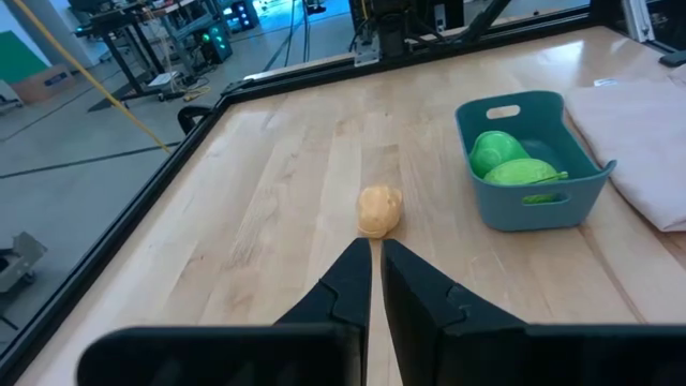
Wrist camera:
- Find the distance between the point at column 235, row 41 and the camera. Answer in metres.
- Maybe 5.214 metres.
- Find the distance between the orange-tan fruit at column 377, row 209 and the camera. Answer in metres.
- Maybe 0.316 metres.
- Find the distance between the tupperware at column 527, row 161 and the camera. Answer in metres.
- Maybe 0.297 metres.
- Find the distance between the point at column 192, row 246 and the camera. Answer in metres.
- Maybe 0.394 metres.
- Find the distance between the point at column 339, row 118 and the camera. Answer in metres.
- Maybe 0.564 metres.
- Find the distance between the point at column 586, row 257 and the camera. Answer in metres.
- Maybe 0.262 metres.
